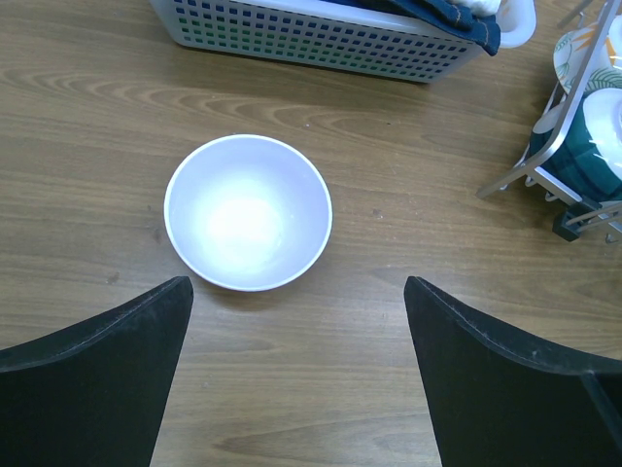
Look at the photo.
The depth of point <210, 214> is 30.2 cm.
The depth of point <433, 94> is 41.0 cm.
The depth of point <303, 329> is 31.2 cm.
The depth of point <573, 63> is 37.6 cm.
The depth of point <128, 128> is 32.9 cm.
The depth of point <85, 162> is 31.3 cm.
